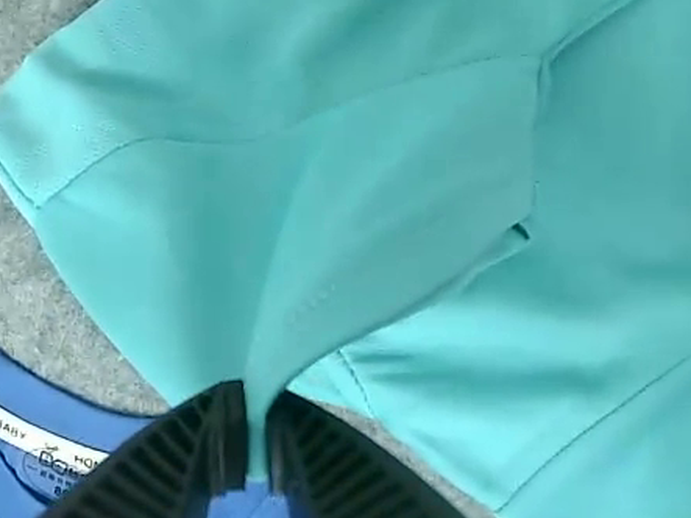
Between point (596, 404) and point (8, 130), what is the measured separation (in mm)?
191

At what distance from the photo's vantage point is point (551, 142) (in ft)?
0.64

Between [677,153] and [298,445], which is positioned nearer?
[298,445]

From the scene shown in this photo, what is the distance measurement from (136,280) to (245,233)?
1.44 inches

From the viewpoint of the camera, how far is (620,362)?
0.20 meters

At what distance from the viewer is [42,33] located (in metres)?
0.22

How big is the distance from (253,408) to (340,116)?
102mm

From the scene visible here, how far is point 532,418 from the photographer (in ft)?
0.66

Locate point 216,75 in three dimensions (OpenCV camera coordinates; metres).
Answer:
(-0.037, -0.053, 0.203)

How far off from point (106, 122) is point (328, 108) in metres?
0.07

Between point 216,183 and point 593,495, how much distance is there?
140 mm

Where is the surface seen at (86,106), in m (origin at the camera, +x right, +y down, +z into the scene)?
(-0.077, -0.045, 0.206)

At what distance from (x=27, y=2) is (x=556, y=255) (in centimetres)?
17.8

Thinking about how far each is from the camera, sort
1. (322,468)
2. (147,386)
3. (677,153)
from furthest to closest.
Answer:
(147,386), (677,153), (322,468)

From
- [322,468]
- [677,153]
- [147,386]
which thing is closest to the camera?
[322,468]

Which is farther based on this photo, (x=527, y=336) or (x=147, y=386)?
(x=147, y=386)

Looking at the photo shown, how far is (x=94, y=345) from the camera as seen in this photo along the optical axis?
0.24m

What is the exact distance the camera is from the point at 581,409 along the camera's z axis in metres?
0.20

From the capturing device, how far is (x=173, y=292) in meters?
0.21

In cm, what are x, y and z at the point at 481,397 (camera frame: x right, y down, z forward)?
(3.8, 3.9, 20.2)

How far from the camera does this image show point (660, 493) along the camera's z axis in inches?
7.89

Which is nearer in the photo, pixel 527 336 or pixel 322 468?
pixel 322 468

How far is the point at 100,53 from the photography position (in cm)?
20.4
